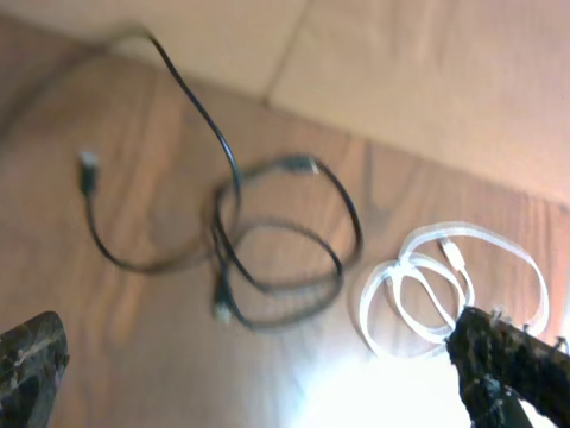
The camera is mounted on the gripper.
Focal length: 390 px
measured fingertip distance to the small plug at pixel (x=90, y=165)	33.5 cm.
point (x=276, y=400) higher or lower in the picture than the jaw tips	Lower.
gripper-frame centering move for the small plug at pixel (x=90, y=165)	Left: 16.0 cm / down: 4.5 cm.
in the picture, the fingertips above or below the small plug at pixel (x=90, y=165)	Below.
